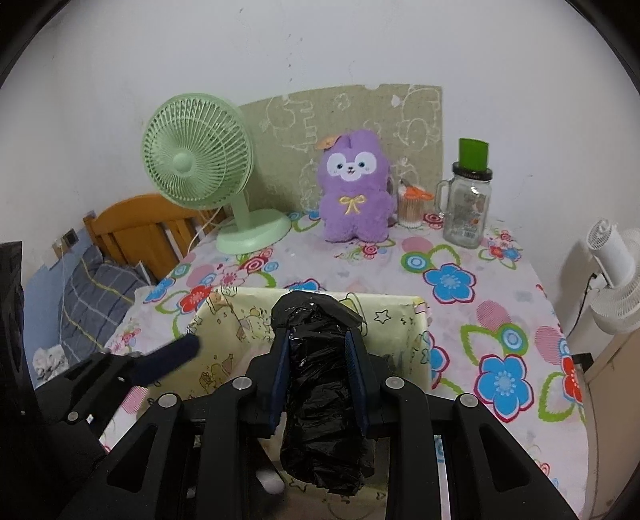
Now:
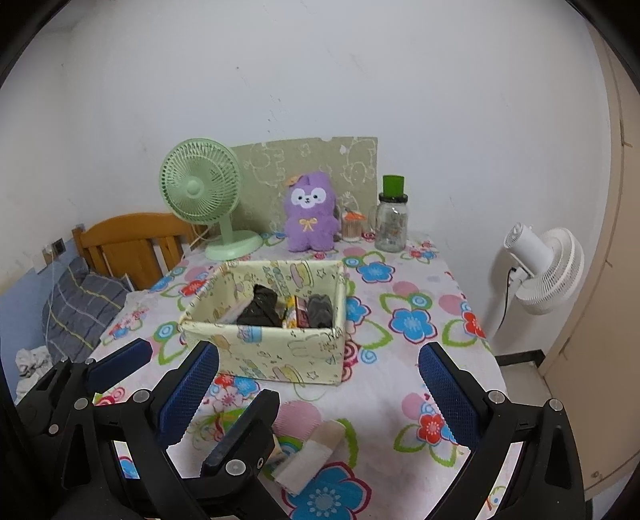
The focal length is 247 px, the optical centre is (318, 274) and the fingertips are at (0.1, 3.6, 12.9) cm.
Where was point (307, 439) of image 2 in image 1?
out of view
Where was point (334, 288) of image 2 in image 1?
[404, 340]
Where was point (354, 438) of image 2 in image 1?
out of view
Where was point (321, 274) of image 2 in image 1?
[382, 318]
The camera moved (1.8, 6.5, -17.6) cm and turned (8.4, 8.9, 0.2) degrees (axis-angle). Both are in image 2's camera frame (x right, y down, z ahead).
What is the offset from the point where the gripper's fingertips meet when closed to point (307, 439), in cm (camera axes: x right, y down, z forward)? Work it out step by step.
In image 1: out of view, so can't triangulate
Depth ≈ 21.4 cm
Right of the camera ≈ -1.1 cm
Down from the camera ≈ 17.1 cm
Offset = (right, down, depth) - fingertips = (-1.1, 17.1, 21.4) - (0.1, 3.6, 12.9) = (-1.2, 13.5, 8.5) cm
Would closing now pinch that exact spot? no
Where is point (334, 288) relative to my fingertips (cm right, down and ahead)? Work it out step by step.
In image 1: (404, 340)
Lens distortion: small
Without the rotation = (404, 340) rotated by (-8.4, -8.9, -0.2) degrees = (366, 377)
Parallax in y = 377 - 288 = 89 px
Pixels from centre = 377 - 274 = 103 px
Depth = (focal length · move down - pixels from centre · move ahead) / parallax = (247 · 6.5 - 103 · (-17.6)) / 89 = (1605.5 - (-1812.8)) / 89 = 3418.3 / 89 = 38.4 cm
Right of the camera = (x - centre x) · depth / focal length = (334 - 318) · 38.4 / 247 = 2.5 cm
Down from the camera = (y - centre y) · depth / focal length = (288 - 274) · 38.4 / 247 = 2.2 cm
Offset = (right, down, depth) - fingertips = (2.5, 2.2, 38.4) - (0.1, 3.6, 12.9) = (2.4, -1.4, 25.5) cm
Would closing now pinch that exact spot? no
